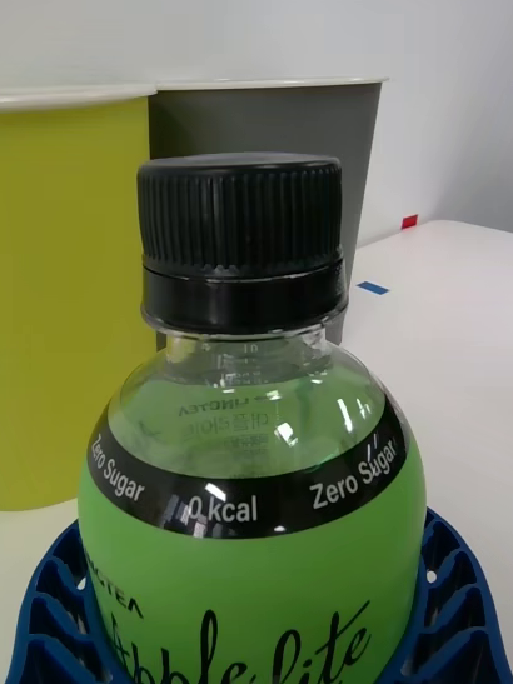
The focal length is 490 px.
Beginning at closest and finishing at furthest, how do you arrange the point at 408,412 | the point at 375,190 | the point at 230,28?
the point at 408,412, the point at 230,28, the point at 375,190

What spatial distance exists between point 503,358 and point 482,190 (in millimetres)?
542

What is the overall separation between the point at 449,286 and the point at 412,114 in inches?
10.41

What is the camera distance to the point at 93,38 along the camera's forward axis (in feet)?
1.268

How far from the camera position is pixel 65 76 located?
382 mm

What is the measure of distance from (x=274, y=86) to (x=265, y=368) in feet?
0.840

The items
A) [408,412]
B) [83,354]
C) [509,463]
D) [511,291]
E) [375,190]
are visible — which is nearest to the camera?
[83,354]

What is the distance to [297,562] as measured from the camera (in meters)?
0.080

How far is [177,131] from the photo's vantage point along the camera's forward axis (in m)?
0.304

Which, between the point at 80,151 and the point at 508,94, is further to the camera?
the point at 508,94

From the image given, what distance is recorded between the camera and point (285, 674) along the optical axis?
8.6 centimetres

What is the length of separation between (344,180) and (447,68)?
1.527 ft

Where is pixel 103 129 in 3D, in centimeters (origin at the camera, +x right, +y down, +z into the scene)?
(-7.1, -9.9, 22.7)

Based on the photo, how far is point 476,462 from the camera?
1.087ft

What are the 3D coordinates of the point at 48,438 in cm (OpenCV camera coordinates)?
(-11.9, 5.5, 28.3)

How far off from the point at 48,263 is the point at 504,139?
0.873 m

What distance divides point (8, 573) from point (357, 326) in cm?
36.4

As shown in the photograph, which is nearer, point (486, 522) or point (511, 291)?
point (486, 522)

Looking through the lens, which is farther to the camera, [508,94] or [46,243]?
[508,94]

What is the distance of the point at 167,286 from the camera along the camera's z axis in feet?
0.278

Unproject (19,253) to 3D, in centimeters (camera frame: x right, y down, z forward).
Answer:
(-10.8, -4.1, 22.4)

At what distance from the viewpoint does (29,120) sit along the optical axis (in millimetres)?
198

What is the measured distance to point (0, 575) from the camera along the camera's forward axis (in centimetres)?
26.6
